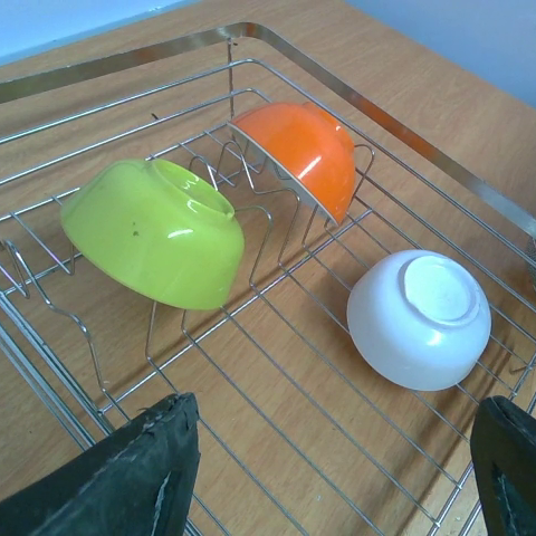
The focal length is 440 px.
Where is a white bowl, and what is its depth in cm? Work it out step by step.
Pixel: (417, 312)
Edge pixels: (370, 269), (470, 369)
Span in pixels = √((470 - 370)² + (369 - 269)²) = 141 px
Physical span ≈ 10.2 cm
Distance = focal length × physical span / span in pixels = 440 × 10.2 / 141 = 31.8 cm
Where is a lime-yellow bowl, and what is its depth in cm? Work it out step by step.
Pixel: (149, 222)
Edge pixels: (80, 190), (237, 268)
Span in pixels = √((237 - 80)² + (268 - 190)²) = 175 px
Physical span ≈ 10.1 cm
Distance = focal length × physical span / span in pixels = 440 × 10.1 / 175 = 25.4 cm
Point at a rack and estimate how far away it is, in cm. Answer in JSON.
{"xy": [317, 447], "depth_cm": 30.4}
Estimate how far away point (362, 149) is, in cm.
51.0
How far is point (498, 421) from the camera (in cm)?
8.0
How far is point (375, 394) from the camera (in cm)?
33.7
